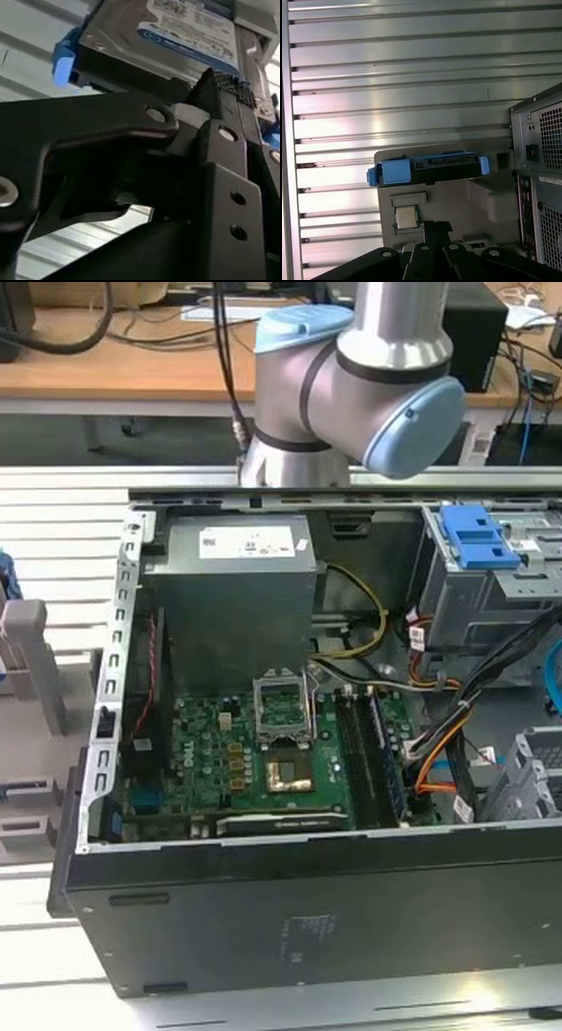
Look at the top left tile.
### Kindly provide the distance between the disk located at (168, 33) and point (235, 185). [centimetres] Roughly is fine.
18

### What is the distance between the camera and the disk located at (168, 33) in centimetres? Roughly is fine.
26

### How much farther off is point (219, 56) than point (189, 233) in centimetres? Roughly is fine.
17

